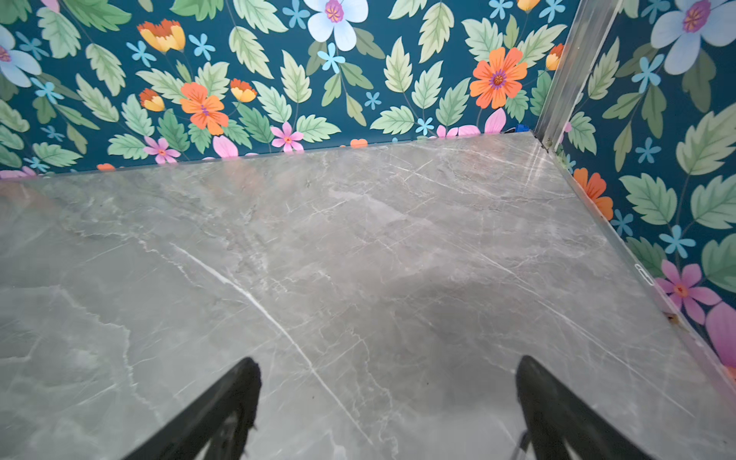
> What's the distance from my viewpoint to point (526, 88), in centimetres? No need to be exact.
roughly 40 cm
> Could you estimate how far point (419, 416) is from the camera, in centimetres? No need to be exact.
roughly 20 cm
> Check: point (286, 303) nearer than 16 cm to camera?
no
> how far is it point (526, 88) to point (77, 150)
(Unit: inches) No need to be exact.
roughly 31 in
